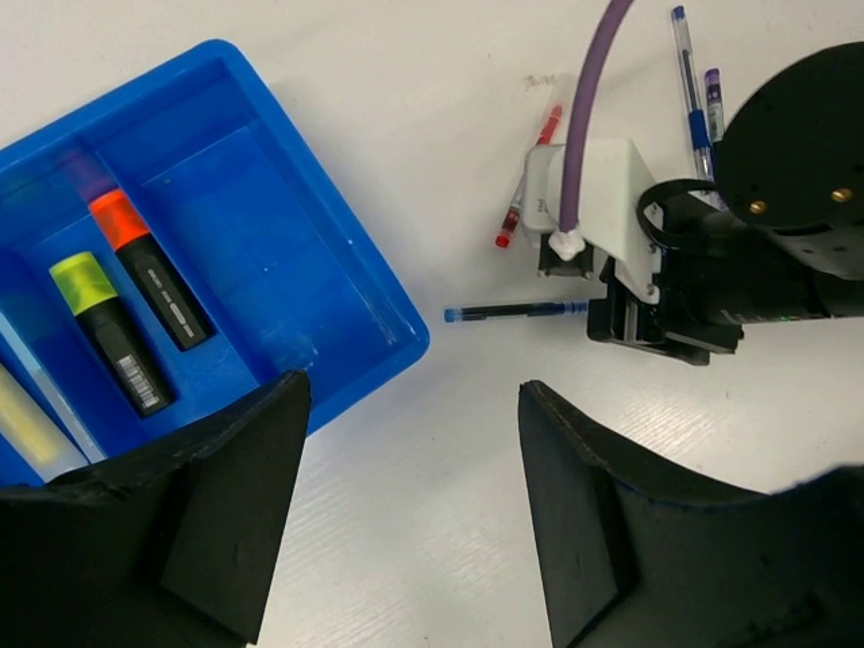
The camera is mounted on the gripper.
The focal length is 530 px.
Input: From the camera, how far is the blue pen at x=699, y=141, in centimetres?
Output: About 40 centimetres
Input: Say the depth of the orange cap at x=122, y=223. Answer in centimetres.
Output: About 32 centimetres
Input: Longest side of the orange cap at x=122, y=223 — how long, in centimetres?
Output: About 3 centimetres
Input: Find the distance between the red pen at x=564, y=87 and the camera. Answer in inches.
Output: About 15 inches
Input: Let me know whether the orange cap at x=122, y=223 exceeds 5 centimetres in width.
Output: No
